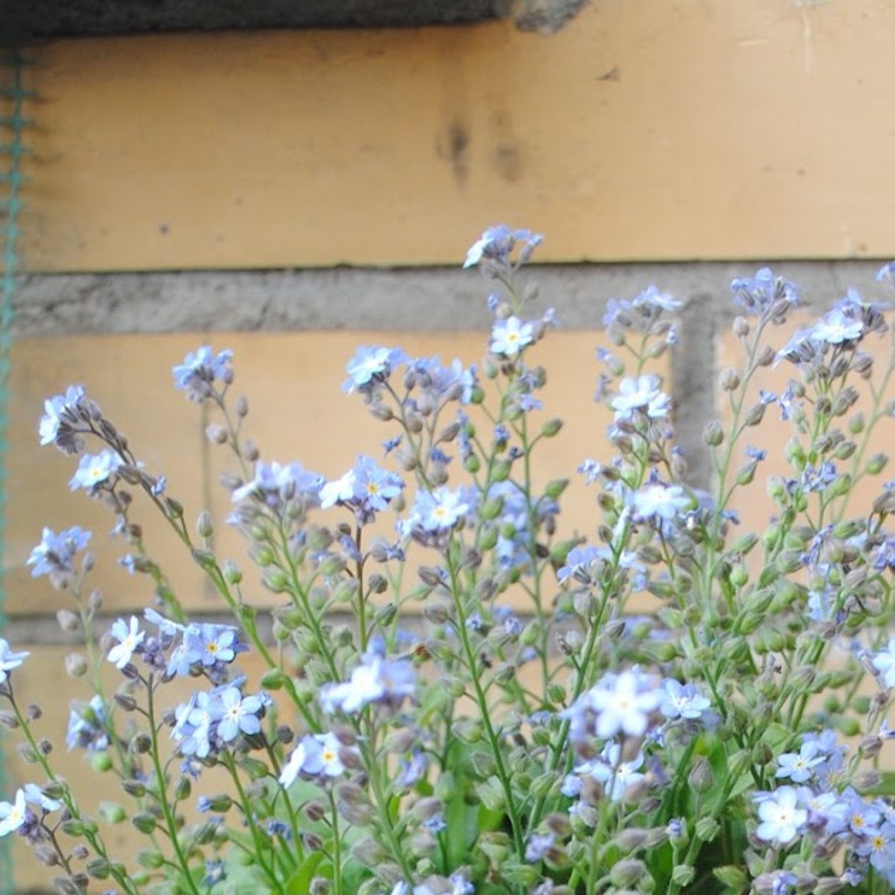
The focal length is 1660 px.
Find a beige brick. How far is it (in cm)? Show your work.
Pixel: (350, 429)
Endpoints: (250, 402), (666, 378)
Size in pixels = √((666 - 250)² + (402 - 378)²) = 417 px
Physical size ≈ 9.6 cm
Distance from the camera = focal length · physical size / size in pixels = 1660 · 9.6 / 417 = 38.2 cm
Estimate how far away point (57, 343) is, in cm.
38.2
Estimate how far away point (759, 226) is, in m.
0.373
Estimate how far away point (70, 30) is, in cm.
36.8
